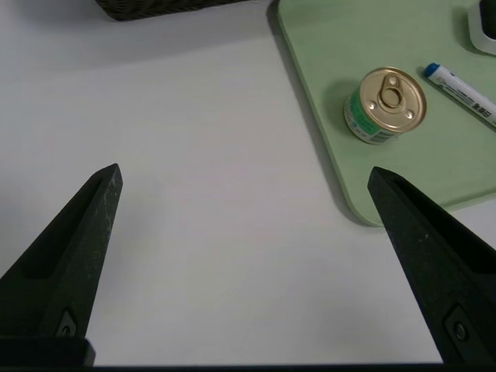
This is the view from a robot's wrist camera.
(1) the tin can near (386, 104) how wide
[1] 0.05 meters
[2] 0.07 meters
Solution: 2
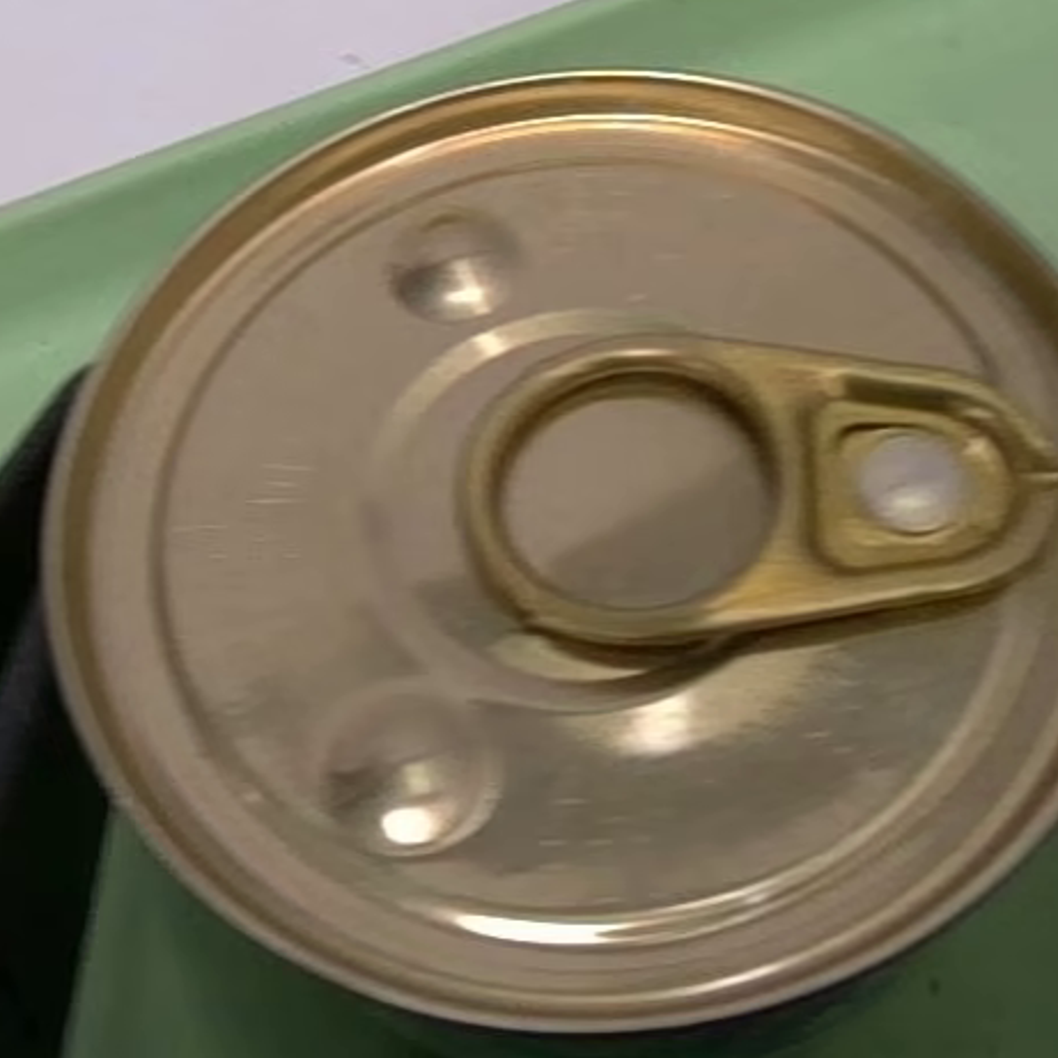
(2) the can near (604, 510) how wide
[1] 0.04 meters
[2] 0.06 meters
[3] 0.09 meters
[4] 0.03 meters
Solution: 2
